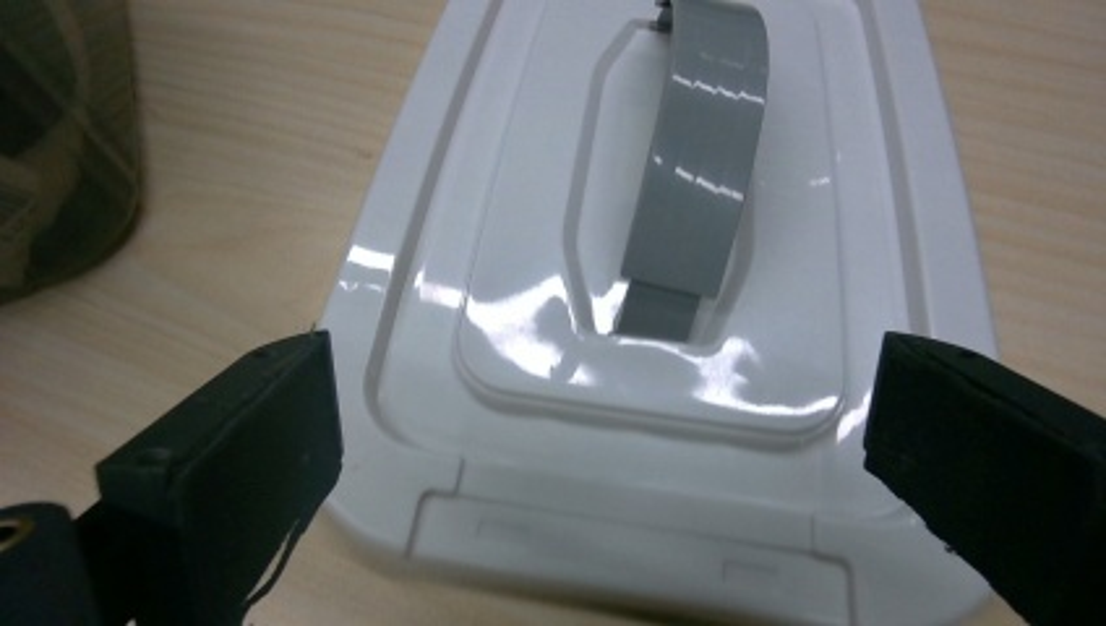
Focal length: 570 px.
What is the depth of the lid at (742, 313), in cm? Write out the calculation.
True size ~ 17.4 cm
Opposite edges: (324, 313), (989, 313)
Size in pixels = 989 - 324 = 665 px
Distance from the camera = focal length * true size / size in pixels = 570 * 17.4 / 665 = 14.9 cm
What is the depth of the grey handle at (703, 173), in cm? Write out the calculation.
True size ~ 2.4 cm
Opposite edges: (647, 162), (749, 182)
Size in pixels = sqrt((749 - 647)**2 + (182 - 162)**2) = 104 px
Distance from the camera = focal length * true size / size in pixels = 570 * 2.4 / 104 = 13.2 cm
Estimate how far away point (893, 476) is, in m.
0.08
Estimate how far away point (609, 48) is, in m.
0.21
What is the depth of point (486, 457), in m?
0.14
